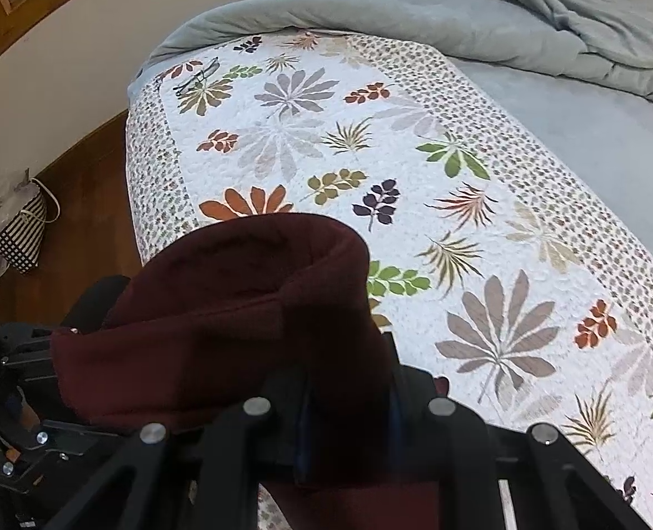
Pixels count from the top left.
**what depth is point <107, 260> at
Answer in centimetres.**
112.1 centimetres

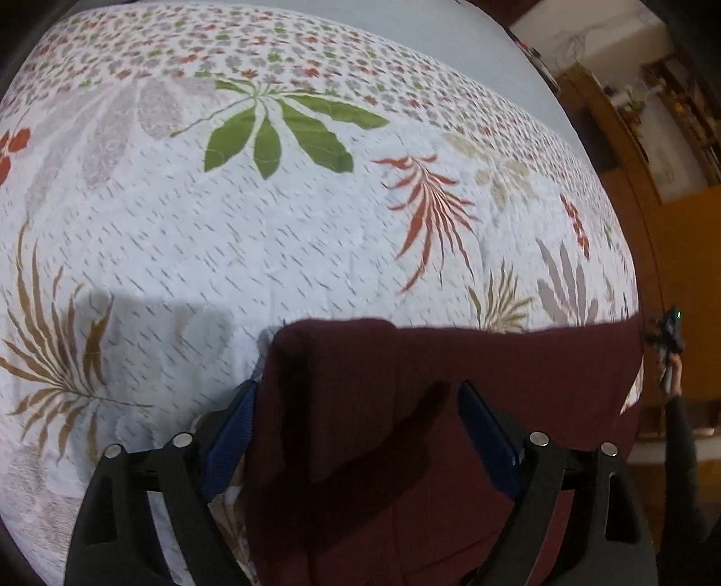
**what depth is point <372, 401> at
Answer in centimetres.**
11.4 centimetres

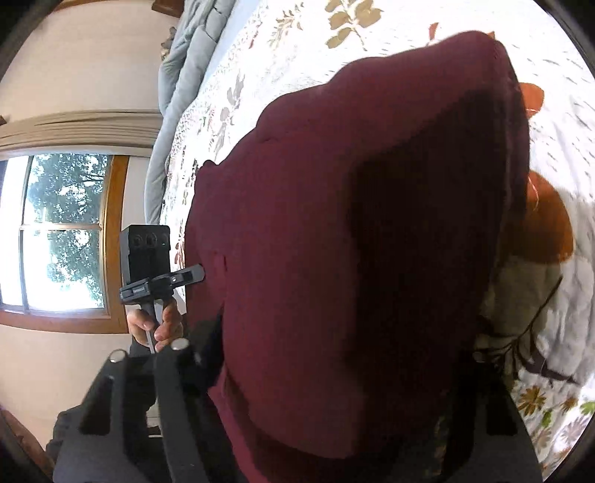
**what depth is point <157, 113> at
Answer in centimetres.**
133.5 centimetres

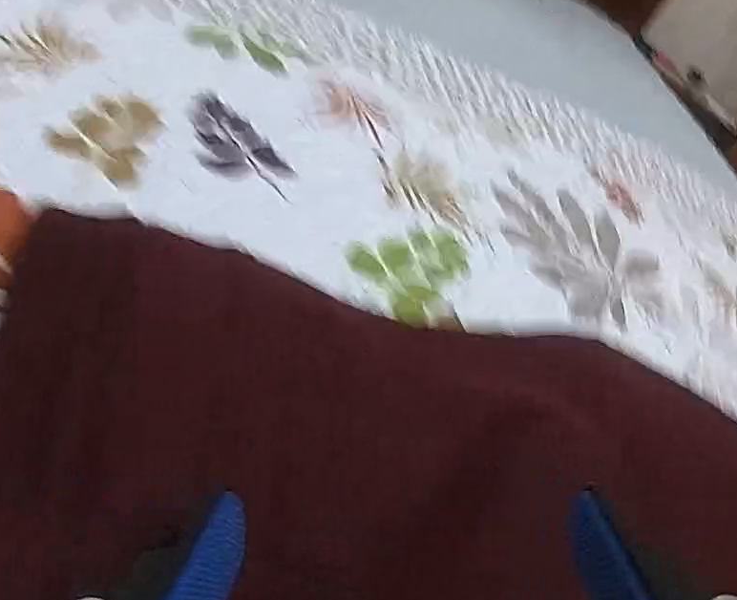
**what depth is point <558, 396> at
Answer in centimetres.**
27.0 centimetres

